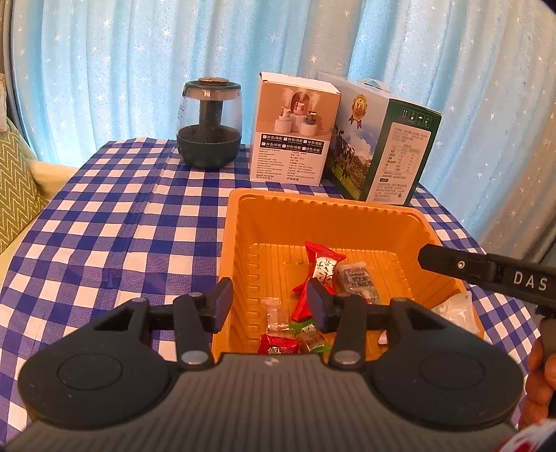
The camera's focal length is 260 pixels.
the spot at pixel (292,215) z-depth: 32.0 cm
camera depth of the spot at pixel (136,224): 32.7 cm
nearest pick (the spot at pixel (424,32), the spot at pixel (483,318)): the spot at pixel (483,318)
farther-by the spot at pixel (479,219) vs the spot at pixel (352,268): 50.7 cm
